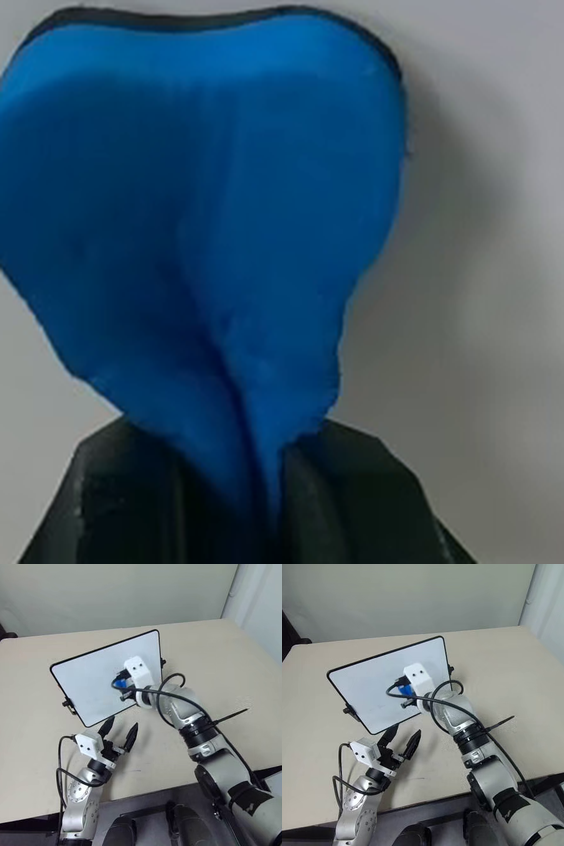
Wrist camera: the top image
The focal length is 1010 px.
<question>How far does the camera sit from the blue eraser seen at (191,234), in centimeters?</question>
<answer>8.1 centimeters</answer>
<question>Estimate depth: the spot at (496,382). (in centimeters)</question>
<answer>11.2 centimeters</answer>
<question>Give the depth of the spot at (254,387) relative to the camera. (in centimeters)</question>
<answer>8.4 centimeters</answer>
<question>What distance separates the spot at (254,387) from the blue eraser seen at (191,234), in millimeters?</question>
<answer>14 millimeters</answer>
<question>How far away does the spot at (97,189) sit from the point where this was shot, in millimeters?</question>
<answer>78 millimeters</answer>
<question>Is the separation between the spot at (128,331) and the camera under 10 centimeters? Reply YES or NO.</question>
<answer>YES</answer>
